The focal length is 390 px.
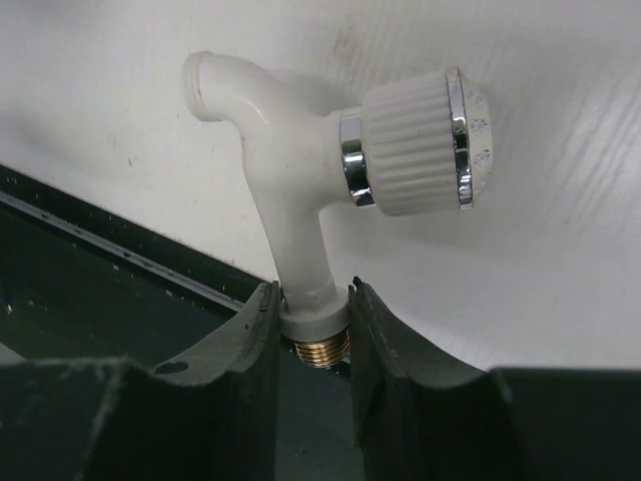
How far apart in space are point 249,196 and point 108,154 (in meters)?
0.100

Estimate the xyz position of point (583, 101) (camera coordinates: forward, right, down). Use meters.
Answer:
(0.125, 0.084, -0.046)

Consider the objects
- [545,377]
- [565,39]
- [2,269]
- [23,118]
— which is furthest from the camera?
[2,269]

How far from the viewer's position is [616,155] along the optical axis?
0.125 m

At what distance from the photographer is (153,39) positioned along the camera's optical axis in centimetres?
19.0

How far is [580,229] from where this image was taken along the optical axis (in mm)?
135

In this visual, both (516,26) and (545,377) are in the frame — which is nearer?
(545,377)

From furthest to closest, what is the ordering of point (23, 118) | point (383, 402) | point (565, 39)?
point (23, 118), point (565, 39), point (383, 402)

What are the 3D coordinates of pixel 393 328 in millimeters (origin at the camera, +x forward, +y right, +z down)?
(96, 18, 20)

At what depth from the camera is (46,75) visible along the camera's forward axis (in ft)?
0.753

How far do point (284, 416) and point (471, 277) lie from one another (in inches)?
5.13

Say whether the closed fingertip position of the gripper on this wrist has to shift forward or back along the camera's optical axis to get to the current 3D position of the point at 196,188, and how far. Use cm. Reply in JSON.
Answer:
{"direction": "forward", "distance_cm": 5.4}

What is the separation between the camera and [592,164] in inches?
5.04

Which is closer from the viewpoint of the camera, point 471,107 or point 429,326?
point 471,107

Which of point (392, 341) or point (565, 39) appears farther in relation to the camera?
point (565, 39)

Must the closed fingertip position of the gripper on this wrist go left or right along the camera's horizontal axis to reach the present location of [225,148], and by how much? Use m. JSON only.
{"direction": "left", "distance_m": 0.045}

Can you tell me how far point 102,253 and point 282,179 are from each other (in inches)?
7.62

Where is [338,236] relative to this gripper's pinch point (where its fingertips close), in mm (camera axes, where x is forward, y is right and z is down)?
(27, 9, -22)

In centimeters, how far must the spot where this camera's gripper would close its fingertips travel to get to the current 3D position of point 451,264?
5.5

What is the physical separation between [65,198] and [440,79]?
0.254m

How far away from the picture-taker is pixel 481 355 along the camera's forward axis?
0.163m

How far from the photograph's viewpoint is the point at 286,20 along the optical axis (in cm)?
15.9

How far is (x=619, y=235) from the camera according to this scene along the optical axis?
5.13 inches

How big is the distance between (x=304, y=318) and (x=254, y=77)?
76 mm

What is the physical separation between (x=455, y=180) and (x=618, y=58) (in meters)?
0.074

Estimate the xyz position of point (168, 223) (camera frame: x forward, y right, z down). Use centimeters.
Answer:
(22.0, -8.6, -1.2)

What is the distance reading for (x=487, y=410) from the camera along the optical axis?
0.109 feet
